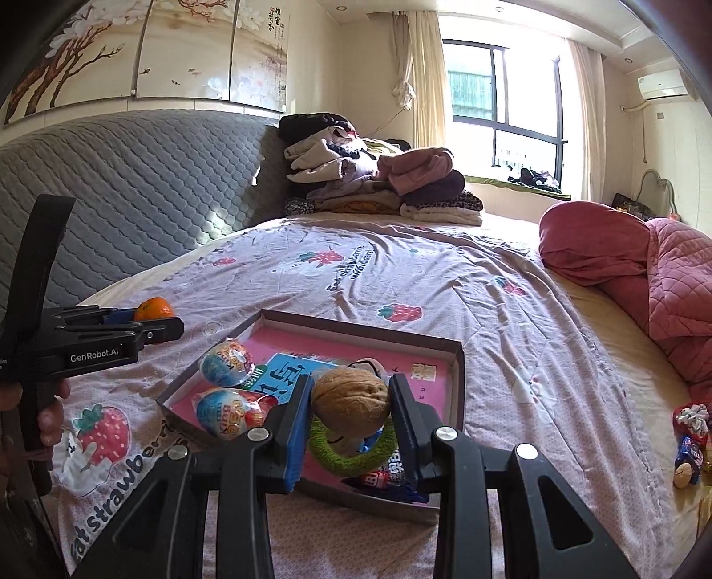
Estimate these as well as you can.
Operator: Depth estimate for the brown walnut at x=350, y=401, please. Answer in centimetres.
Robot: That's 10.2 cm.
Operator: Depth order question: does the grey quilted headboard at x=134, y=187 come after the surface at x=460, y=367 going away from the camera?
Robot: Yes.
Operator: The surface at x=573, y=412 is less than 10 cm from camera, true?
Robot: No.
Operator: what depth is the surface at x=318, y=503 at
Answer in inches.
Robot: Maybe 7.2 in.
